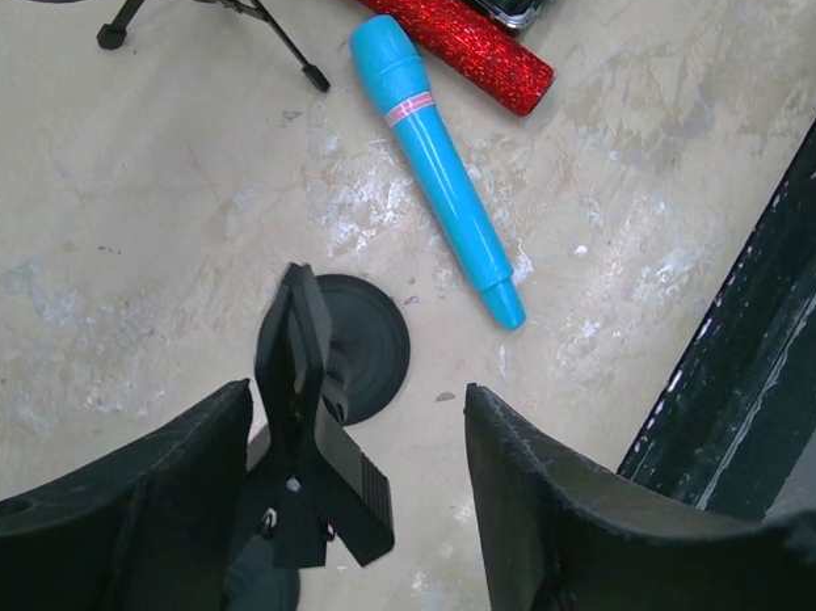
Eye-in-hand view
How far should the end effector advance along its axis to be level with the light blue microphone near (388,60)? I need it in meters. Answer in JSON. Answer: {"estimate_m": 0.291}
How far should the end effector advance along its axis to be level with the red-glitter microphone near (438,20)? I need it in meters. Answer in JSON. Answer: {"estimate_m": 0.321}
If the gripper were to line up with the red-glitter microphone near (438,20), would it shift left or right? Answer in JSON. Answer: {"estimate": "right"}
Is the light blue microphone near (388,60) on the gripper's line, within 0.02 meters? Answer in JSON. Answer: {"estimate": false}
